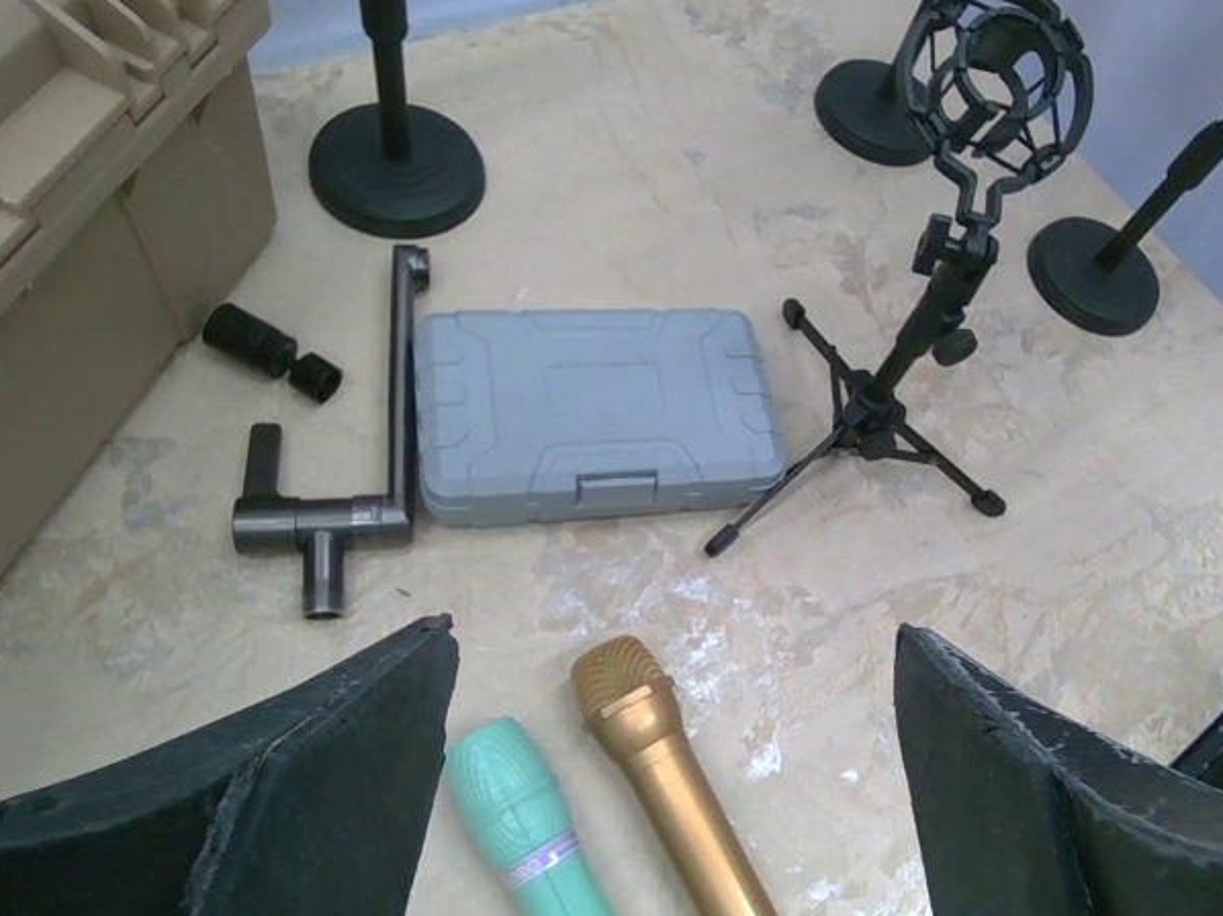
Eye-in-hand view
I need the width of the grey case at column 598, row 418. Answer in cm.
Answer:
12.0 cm, roughly.
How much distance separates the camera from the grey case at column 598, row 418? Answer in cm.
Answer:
It's 47.7 cm away.
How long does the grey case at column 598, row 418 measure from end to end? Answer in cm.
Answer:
I'd put the grey case at column 598, row 418 at 19.1 cm.
